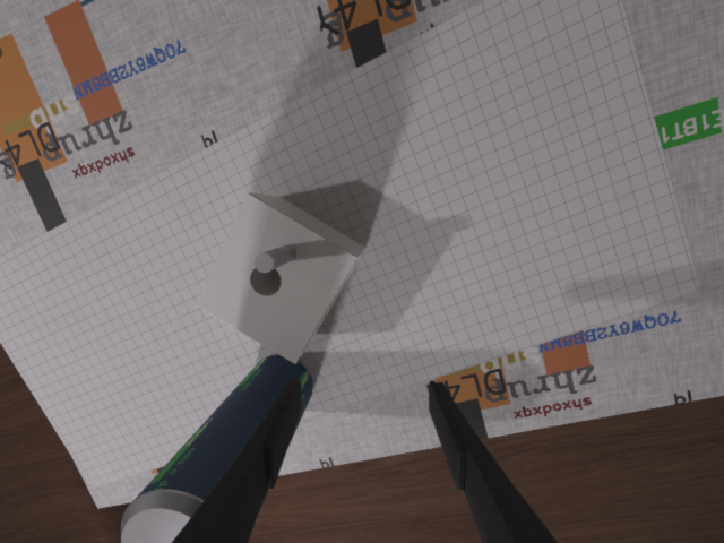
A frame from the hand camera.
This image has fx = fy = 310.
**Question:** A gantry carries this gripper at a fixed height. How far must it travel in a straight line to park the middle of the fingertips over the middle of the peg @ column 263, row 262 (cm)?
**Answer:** 7.2 centimetres

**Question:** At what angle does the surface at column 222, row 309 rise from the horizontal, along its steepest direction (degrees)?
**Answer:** 0°

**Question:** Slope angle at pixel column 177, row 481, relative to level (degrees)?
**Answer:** 90°

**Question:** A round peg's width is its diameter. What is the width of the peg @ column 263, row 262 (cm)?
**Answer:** 1.0 centimetres

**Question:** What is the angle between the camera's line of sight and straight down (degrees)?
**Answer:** 13°

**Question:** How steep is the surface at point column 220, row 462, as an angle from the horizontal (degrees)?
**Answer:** 90°

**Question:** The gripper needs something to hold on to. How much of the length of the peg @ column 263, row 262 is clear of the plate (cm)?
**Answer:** 3.6 centimetres

